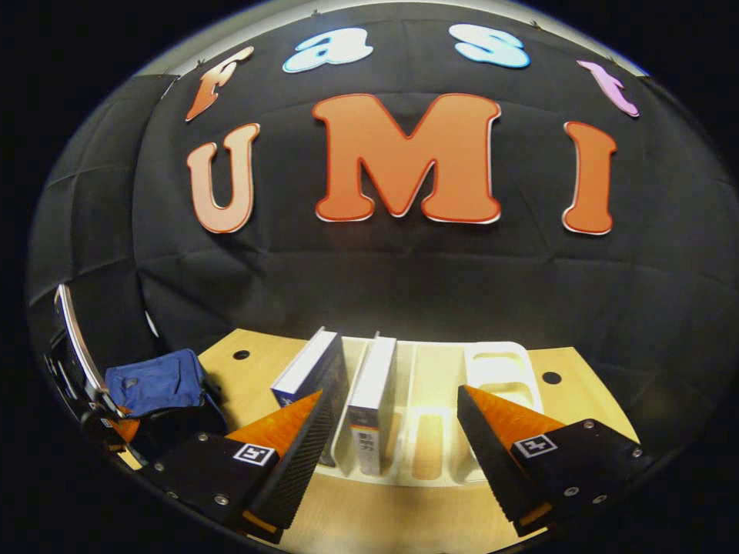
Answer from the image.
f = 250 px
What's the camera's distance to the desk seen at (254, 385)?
50.8 cm

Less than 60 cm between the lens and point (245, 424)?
yes

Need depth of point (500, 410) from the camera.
9.8 cm

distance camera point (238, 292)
66.2 cm

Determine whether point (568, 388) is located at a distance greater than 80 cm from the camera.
no

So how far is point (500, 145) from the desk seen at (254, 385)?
80.6 cm

